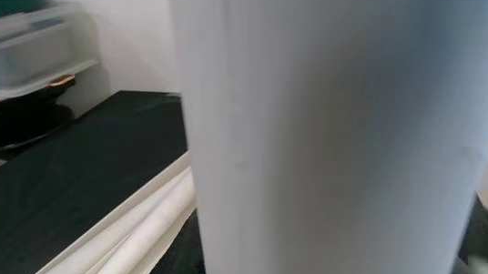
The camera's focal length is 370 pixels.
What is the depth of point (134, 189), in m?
0.550
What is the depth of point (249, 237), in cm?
6.1
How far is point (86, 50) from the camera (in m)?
0.850
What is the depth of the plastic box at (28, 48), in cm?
71.6
